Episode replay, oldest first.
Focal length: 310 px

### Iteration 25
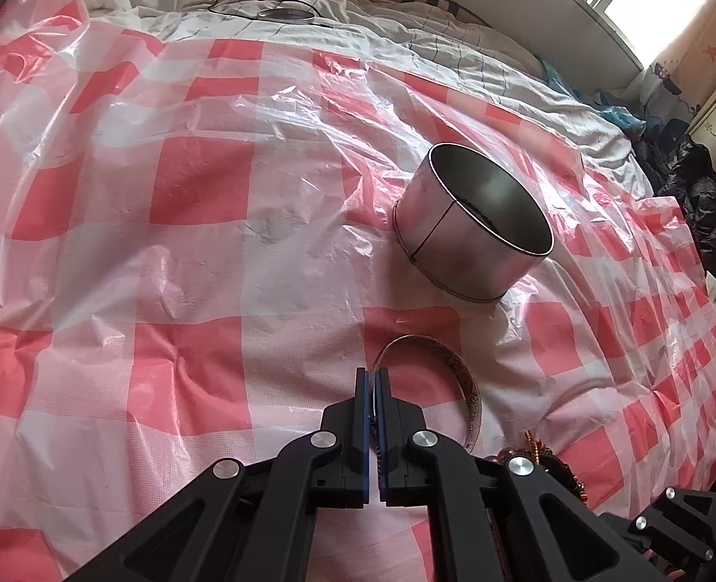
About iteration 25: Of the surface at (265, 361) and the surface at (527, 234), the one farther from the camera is the surface at (527, 234).

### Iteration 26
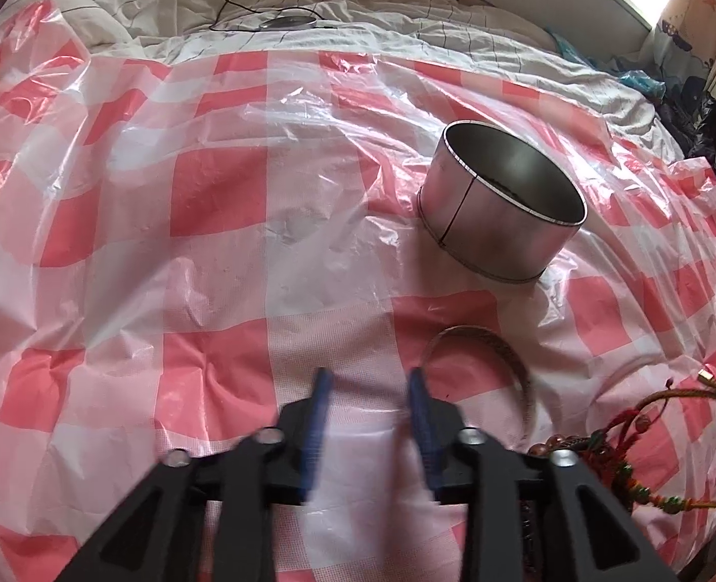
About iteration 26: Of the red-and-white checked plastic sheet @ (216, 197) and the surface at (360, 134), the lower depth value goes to the red-and-white checked plastic sheet @ (216, 197).

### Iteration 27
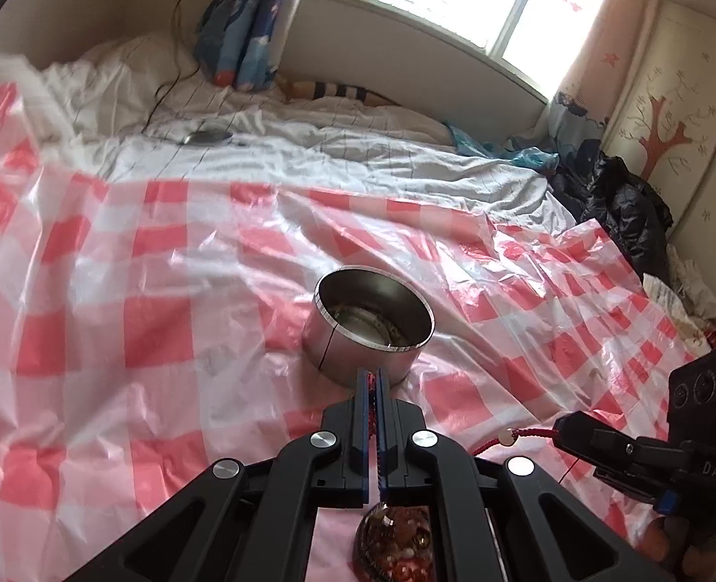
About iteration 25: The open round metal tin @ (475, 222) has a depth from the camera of 0.146 metres.
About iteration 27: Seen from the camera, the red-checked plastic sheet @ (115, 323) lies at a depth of 0.176 metres.
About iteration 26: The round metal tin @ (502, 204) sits 0.132 metres from the camera.
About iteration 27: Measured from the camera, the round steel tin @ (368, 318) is 0.285 metres away.
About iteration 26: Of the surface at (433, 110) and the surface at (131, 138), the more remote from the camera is the surface at (433, 110).
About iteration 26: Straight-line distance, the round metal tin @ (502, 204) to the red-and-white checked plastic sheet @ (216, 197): 0.150 metres.
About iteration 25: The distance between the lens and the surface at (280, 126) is 0.182 metres.
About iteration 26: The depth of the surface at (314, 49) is 0.286 metres.
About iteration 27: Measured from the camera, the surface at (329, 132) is 0.699 metres away.
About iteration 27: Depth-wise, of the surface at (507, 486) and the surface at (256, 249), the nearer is the surface at (507, 486).
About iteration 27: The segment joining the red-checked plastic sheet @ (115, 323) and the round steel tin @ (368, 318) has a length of 0.217 metres.
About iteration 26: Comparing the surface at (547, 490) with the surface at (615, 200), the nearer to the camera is the surface at (547, 490).
